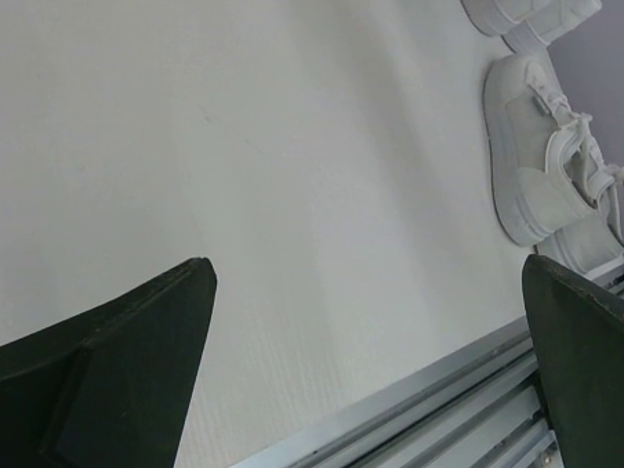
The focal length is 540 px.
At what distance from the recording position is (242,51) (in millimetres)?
373

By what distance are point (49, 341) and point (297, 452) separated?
0.838 feet

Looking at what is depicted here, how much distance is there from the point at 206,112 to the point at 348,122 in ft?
0.418

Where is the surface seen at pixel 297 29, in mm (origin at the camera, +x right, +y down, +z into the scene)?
(-11, -160, 416)

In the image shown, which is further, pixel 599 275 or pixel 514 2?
pixel 599 275

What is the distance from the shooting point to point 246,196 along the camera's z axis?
13.46 inches

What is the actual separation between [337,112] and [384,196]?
7.6cm

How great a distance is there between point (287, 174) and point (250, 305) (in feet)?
0.315

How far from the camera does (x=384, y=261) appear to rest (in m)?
0.406

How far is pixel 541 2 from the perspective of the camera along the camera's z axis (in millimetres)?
581

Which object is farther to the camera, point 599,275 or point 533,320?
point 599,275

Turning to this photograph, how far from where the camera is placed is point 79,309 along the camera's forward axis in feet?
0.868

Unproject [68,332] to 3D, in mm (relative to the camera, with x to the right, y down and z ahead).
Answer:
(-42, 17, 98)

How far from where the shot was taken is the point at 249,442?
0.301 meters

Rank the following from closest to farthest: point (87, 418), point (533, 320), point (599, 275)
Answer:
point (87, 418) < point (533, 320) < point (599, 275)

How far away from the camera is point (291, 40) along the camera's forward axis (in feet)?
1.337

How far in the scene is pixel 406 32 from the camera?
0.519 metres

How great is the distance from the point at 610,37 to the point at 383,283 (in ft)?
2.073

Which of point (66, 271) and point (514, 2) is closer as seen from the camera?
point (66, 271)

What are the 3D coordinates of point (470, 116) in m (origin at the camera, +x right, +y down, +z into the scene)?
(0.168, -0.124, 0.553)

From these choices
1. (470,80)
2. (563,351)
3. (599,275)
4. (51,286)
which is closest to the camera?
(563,351)

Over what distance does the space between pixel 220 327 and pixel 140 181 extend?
0.299 feet

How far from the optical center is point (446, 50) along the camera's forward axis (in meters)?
0.562
